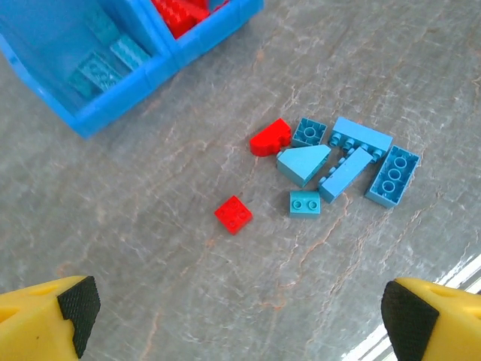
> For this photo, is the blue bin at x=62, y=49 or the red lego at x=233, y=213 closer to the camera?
the red lego
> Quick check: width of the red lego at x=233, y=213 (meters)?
0.031 meters
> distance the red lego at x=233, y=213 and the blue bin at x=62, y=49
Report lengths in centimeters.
38.7 centimeters
